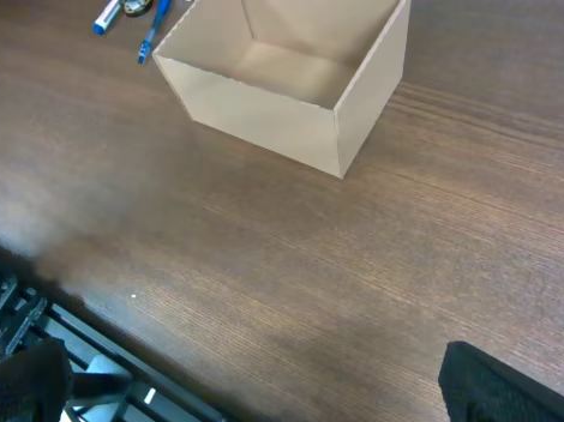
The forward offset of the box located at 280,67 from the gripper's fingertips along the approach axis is 41.2 centimetres.
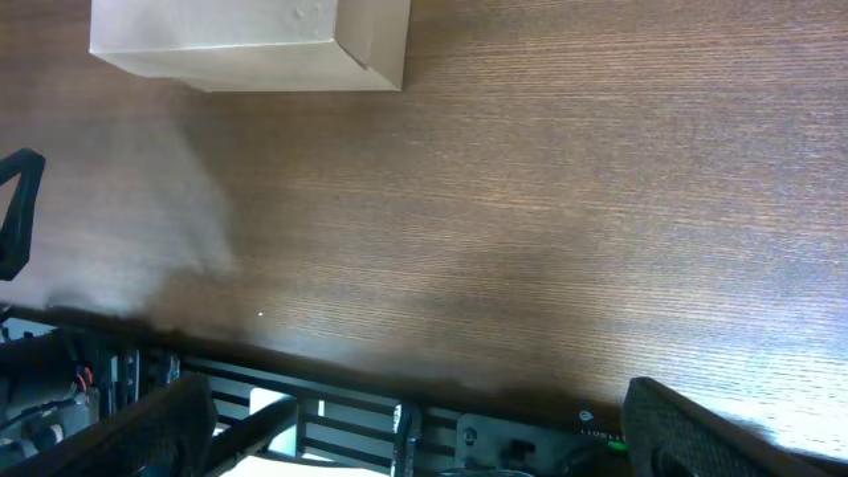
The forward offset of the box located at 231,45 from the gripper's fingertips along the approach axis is 20.8 centimetres.
